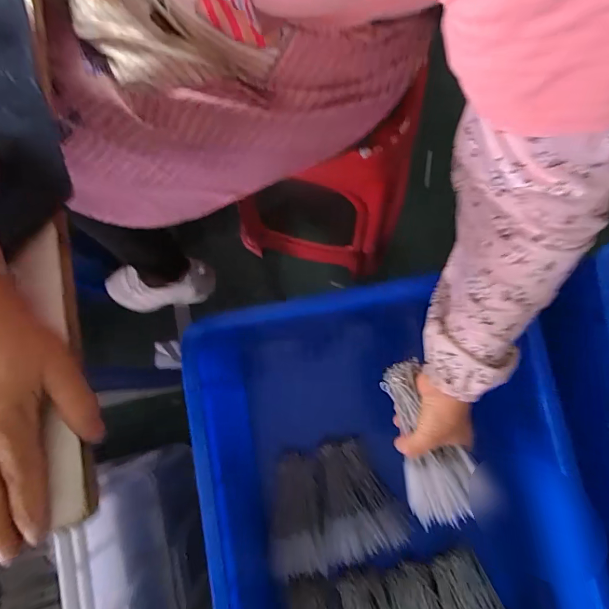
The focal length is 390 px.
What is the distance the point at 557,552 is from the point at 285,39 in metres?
0.610

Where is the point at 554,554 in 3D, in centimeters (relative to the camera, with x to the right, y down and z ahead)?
(29.5, 29.5, 45.5)

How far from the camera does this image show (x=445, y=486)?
0.404 m

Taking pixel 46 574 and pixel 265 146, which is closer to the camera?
pixel 265 146

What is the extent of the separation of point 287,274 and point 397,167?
1.404 feet

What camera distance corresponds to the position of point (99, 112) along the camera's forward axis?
0.378 m

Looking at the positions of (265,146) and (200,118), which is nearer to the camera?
(200,118)

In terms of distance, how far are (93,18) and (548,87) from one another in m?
0.407

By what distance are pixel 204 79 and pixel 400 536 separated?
636 millimetres

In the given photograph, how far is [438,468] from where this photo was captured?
1.350ft

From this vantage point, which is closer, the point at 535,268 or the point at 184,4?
the point at 535,268

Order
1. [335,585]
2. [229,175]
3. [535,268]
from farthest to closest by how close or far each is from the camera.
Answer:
[335,585]
[229,175]
[535,268]

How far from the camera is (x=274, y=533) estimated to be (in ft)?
1.946

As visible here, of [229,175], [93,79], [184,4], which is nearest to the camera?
[184,4]

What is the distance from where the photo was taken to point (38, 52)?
1.052 ft

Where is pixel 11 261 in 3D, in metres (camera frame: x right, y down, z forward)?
(-0.195, -0.029, 0.257)

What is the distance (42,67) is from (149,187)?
0.161 m

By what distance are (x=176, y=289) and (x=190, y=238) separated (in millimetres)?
212

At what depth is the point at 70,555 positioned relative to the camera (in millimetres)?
436

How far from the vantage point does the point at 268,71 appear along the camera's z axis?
0.358m

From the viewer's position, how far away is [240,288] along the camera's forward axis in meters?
0.943

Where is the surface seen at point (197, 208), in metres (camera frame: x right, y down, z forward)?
(-0.157, -0.141, 0.567)

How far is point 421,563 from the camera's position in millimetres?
588
